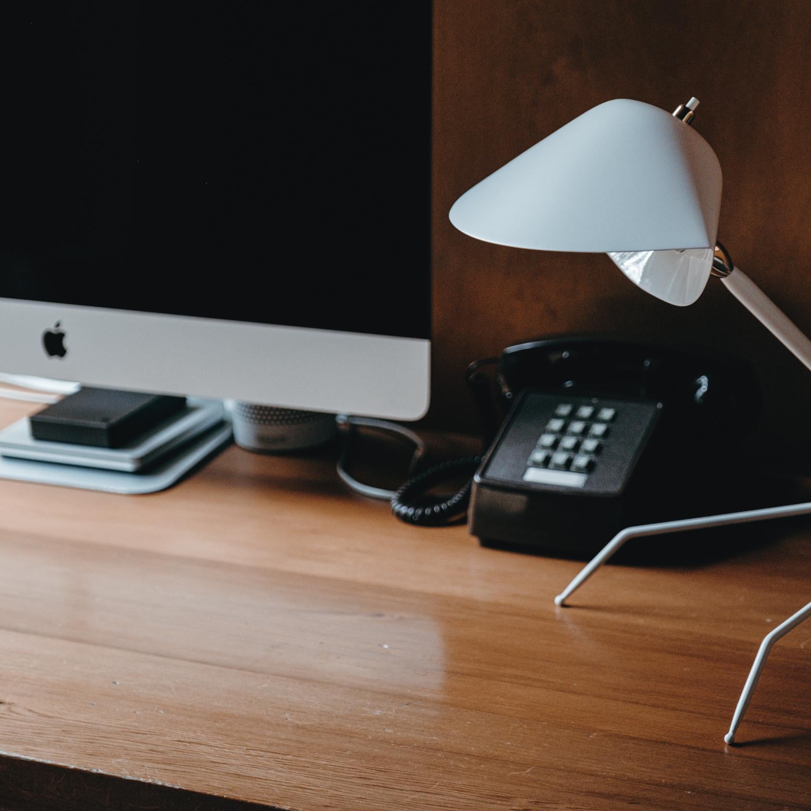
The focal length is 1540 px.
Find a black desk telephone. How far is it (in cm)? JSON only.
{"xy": [603, 438], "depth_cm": 128.3}
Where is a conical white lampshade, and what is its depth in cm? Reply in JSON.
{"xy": [603, 186], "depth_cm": 96.0}
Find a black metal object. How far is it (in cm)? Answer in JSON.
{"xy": [103, 417], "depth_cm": 140.5}
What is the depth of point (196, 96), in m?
1.267
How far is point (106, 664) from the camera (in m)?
1.103
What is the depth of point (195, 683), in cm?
108.5
